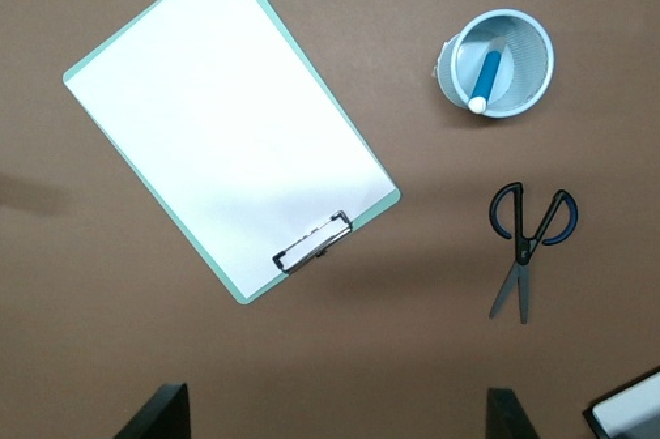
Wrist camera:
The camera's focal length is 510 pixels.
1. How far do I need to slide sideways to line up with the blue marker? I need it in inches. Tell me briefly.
Something like 3.9 in right.
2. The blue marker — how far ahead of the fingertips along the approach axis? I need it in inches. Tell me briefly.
Close to 10.8 in.
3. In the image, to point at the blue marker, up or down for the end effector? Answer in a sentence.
Go up.
